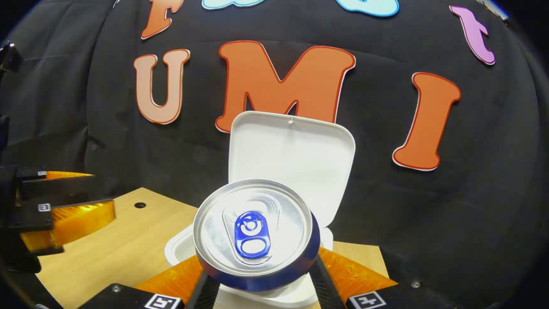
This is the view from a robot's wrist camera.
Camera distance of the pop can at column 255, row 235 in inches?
3.6 in
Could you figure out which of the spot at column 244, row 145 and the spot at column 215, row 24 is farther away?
The spot at column 215, row 24
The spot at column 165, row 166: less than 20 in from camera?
No
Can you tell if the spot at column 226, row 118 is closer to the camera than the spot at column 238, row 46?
No
